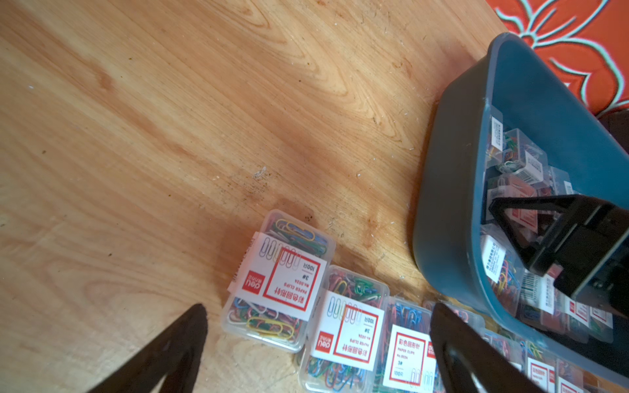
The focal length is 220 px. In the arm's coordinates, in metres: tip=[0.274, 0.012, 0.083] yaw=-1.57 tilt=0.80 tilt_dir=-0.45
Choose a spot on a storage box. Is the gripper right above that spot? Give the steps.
Storage box: at (448, 204)
Going straight down, the gripper lands at: (290, 295)
Error right in the picture ≈ 0.118 m
Error up in the picture ≈ 0.056 m
Picture right, in the arm's axes = (cos(yaw), sin(yaw)) = (cos(-1.57), sin(-1.57)) = (0.001, -1.000)
Picture up, in the arm's axes = (-sin(yaw), cos(yaw)) = (1.000, 0.001)
Move = error right × picture right + error up × picture up = 0.118 × (0.001, -1.000) + 0.056 × (1.000, 0.001) = (0.056, -0.118) m
Target = tip + move = (0.274, 0.012) + (0.056, -0.118) = (0.330, -0.106) m
Distance to move = √(0.056² + (-0.118)²) = 0.131 m
Lined up (within 0.02 m)? 0.131 ≥ 0.02, so no
